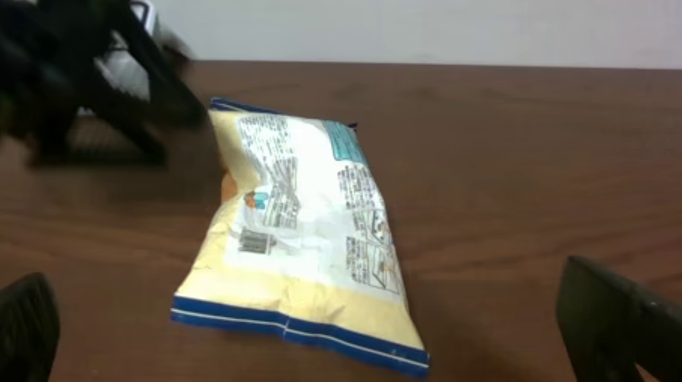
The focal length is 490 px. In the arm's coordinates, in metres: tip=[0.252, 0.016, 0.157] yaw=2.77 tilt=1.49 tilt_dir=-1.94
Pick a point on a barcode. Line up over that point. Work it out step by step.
Barcode: at (256, 241)
Spot straight below the gripper: below the picture
Gap right in the picture ~ -0.024 m
Gap up in the picture ~ 0.139 m
Picture right, in the arm's axes = (cos(yaw), sin(yaw)) = (cos(2.77), sin(2.77)) = (-0.932, 0.363)
Picture up, in the arm's axes = (-sin(yaw), cos(yaw)) = (-0.363, -0.932)
Move = gap right * picture right + gap up * picture up = -0.024 * (-0.932, 0.363) + 0.139 * (-0.363, -0.932) = (-0.028, -0.138) m
Goal = tip + move = (0.252, 0.016) + (-0.028, -0.138) = (0.224, -0.122) m
Length of the move = sqrt((-0.028)**2 + (-0.138)**2) = 0.141 m
Lined up to begin with (within 0.02 m)? 0.141 >= 0.02, so no
